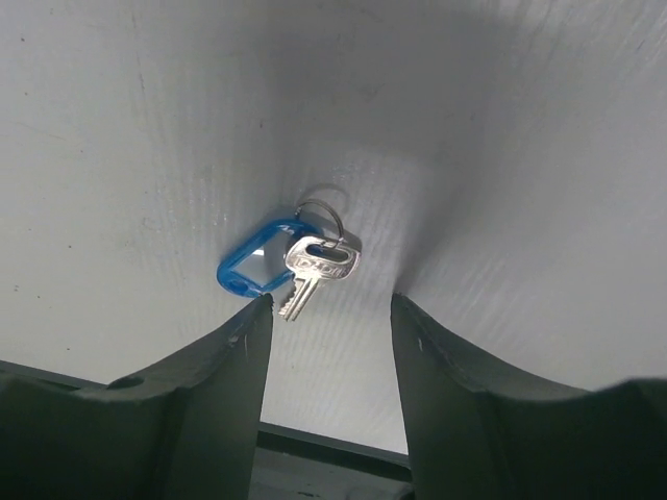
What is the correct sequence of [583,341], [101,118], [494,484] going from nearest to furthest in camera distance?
[494,484], [101,118], [583,341]

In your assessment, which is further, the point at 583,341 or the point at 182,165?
the point at 583,341

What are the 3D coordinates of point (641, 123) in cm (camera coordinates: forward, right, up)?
(9.7, 7.4, 3.2)

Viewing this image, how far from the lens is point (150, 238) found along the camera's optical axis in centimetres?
15.1

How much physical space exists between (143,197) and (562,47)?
0.128 m

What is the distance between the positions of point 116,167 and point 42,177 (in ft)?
0.102

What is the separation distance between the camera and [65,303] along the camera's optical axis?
0.628ft

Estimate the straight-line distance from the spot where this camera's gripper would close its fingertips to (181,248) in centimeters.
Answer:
6.0

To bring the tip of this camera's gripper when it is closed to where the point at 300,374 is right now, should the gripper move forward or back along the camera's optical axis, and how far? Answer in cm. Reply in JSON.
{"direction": "forward", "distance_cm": 5.3}

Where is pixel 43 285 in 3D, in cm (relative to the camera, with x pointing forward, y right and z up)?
(18.4, -13.3, -1.4)

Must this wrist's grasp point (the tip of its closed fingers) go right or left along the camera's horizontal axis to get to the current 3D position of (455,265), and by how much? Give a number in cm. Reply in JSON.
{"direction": "right", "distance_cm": 4.2}

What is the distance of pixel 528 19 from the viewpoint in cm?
8.6

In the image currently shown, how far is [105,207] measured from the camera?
14.4 cm

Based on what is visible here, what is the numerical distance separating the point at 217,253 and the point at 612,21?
13.1 centimetres

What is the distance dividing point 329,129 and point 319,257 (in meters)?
0.044

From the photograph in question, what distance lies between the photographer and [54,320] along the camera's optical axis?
0.204 metres

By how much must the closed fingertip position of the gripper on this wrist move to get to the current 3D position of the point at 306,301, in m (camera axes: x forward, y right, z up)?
(0.012, -0.010, -0.001)

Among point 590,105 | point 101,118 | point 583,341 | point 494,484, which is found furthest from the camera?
point 583,341

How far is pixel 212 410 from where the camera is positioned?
2.98 inches

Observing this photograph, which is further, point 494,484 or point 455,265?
point 455,265

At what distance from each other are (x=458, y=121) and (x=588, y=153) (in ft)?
0.114

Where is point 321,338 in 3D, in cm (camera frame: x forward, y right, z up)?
(17.8, -0.6, -3.6)

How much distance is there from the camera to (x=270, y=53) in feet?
0.325

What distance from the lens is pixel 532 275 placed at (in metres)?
0.135

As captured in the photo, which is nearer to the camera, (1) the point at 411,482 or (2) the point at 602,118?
(2) the point at 602,118

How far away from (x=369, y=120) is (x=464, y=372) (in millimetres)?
67

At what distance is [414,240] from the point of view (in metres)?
0.133
